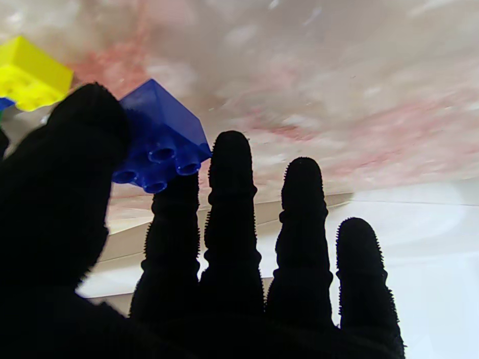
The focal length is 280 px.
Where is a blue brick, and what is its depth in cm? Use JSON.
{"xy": [170, 148], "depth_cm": 9.8}
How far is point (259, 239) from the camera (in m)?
0.48
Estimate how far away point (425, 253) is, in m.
0.38
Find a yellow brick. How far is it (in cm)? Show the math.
Pixel: (23, 76)
Endpoints: (9, 98), (42, 50)
Size in pixels = sqrt((42 - 9)**2 + (98 - 50)**2) = 58 px
Actual size ~ 3.4 cm
Depth = focal length * actual size / size in pixels = 280 * 3.4 / 58 = 16.4 cm
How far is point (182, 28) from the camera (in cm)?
14.5
